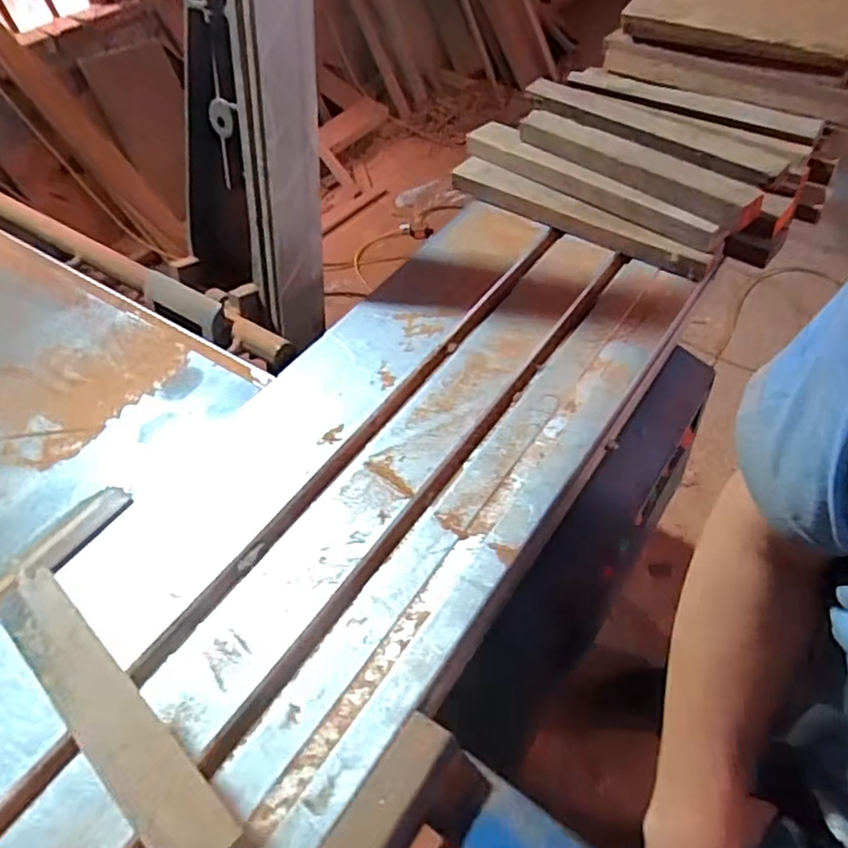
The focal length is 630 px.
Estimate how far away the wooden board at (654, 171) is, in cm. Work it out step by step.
Endpoints: (525, 117), (755, 218)
Real size ~ 34.9 cm
Size in pixels = sqrt((755 - 525)**2 + (218 - 117)**2) = 251 px
Depth = focal length * real size / size in pixels = 630 * 34.9 / 251 = 87.6 cm
